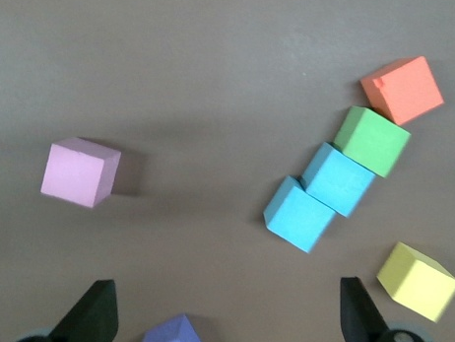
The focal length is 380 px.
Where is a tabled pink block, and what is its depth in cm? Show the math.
Position in the image: (80, 172)
Endpoints: (72, 201), (88, 141)
Apparent span = sqrt((88 - 72)^2 + (201 - 141)^2) = 62 px
Physical span: about 7.5 cm
Distance = focal length * physical span / apparent span = 380 * 7.5 / 62 = 46.0 cm
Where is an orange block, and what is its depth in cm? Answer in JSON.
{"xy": [402, 91], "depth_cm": 42.7}
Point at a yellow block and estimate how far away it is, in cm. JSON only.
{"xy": [415, 280], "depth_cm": 46.0}
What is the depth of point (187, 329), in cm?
50.7
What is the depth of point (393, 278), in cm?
48.5
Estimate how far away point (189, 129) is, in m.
0.489
